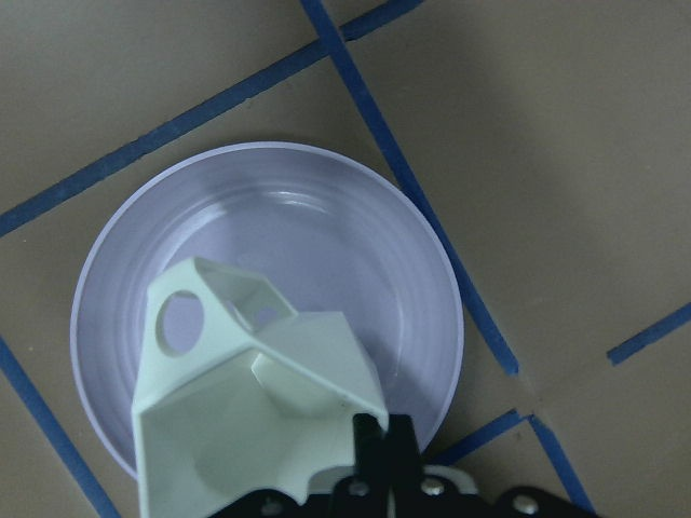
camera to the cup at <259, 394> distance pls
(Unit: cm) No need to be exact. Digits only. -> 23
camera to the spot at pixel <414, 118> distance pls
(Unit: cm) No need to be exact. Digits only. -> 28
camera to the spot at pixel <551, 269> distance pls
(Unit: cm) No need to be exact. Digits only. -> 29
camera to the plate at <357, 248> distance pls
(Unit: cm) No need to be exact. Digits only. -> 28
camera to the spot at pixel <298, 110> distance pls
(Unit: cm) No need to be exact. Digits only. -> 27
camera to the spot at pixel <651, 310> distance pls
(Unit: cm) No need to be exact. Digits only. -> 30
